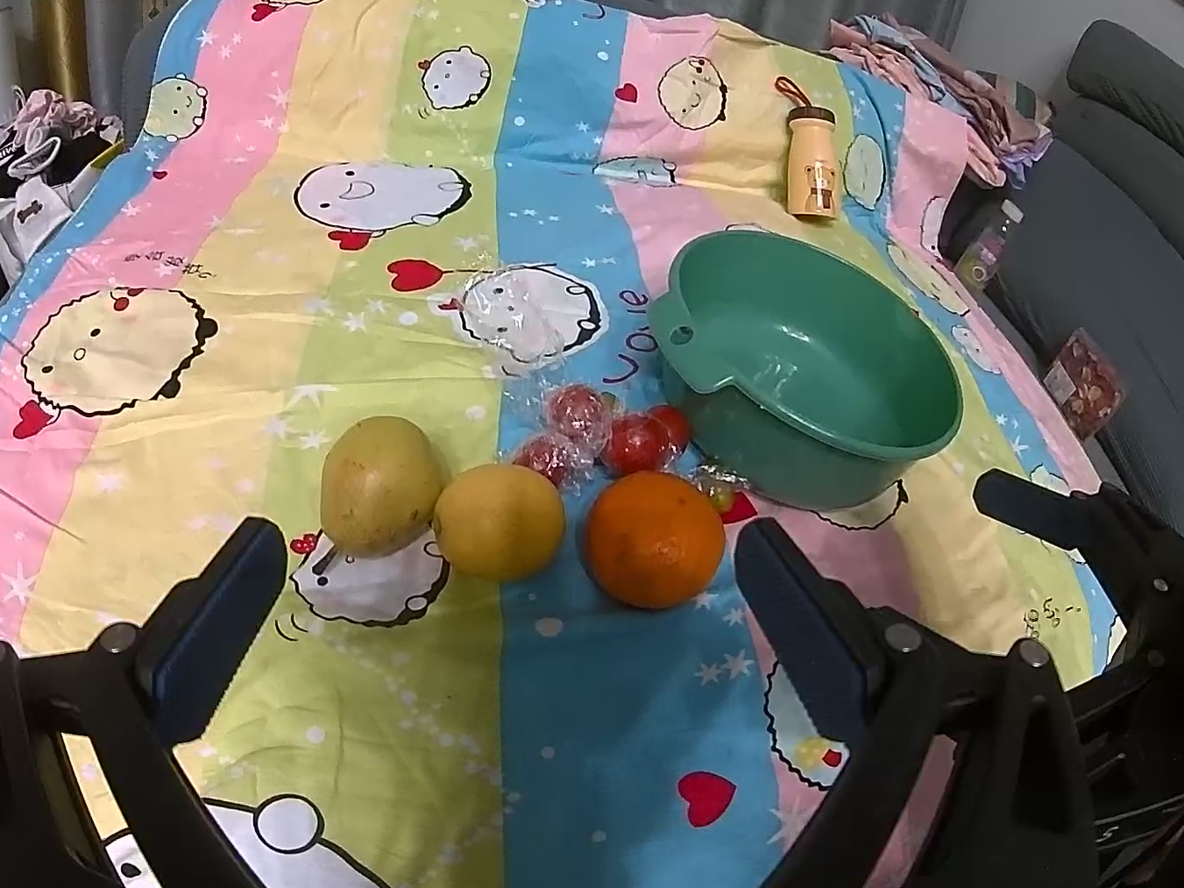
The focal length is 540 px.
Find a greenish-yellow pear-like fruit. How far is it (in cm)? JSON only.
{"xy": [383, 484], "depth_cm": 21.6}
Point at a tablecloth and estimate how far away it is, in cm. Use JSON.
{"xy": [165, 216], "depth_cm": 40.4}
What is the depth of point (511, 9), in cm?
51.8
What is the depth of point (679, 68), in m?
0.537
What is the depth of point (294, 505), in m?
0.244
